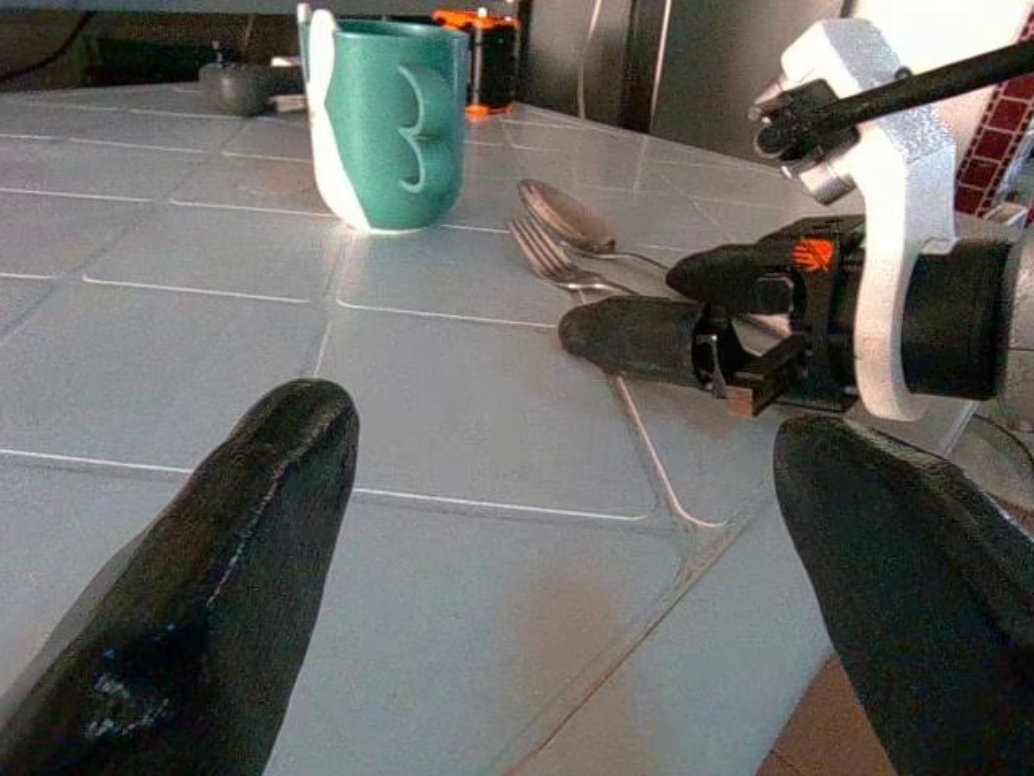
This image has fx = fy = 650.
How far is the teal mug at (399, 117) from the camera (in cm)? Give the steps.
Actual size ~ 7.5 cm
Opposite edges: (309, 117), (464, 117)
Size in pixels = 464 - 309 = 155 px
Depth = focal length * actual size / size in pixels = 650 * 7.5 / 155 = 31.5 cm
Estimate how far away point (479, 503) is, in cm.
17.4
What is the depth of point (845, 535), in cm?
8.2
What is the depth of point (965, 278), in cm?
17.0
